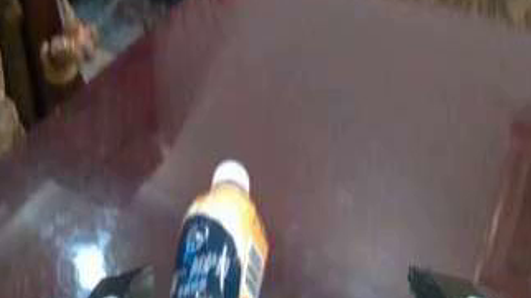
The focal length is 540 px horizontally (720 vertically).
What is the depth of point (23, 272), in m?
0.417
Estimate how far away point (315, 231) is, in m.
0.454
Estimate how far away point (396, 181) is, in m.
0.498
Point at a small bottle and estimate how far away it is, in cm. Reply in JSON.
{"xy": [221, 257], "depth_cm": 33.6}
